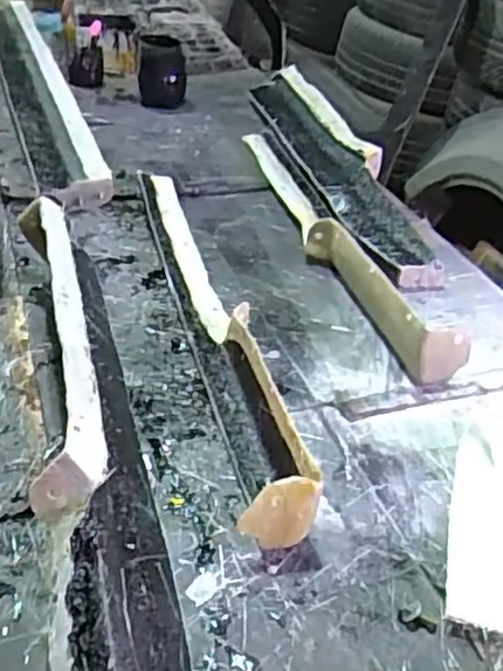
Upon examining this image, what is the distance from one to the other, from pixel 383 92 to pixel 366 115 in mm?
175

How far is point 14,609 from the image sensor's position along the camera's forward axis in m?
0.571

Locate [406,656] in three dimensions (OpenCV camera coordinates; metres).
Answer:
(0.120, 0.248, 0.558)

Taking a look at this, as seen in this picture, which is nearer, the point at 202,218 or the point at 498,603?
the point at 498,603

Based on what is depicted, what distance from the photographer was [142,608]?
1.742ft

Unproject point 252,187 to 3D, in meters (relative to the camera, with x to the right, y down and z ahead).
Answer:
(0.001, -0.259, 1.269)

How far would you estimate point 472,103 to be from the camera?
8.405 ft

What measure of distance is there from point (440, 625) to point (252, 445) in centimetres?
24.4

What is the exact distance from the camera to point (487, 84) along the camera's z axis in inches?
94.58

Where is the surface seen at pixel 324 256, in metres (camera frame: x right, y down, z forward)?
(0.105, -0.114, 1.049)

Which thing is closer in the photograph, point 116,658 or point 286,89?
point 116,658

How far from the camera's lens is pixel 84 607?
19.54 inches

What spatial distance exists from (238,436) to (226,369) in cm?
10.6

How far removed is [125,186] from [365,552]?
782 millimetres

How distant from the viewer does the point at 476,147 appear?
225.5 centimetres

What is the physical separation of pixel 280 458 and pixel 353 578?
0.141 m

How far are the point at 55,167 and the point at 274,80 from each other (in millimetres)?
607

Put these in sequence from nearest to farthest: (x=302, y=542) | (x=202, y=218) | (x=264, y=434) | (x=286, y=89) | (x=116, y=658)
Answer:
(x=116, y=658) < (x=302, y=542) < (x=264, y=434) < (x=202, y=218) < (x=286, y=89)

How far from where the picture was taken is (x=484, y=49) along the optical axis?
2.394m

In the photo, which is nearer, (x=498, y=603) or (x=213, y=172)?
(x=498, y=603)

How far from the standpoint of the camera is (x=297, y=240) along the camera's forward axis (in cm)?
114.0

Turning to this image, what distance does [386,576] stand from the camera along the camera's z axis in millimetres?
619

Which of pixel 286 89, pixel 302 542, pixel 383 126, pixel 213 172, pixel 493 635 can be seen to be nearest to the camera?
pixel 493 635
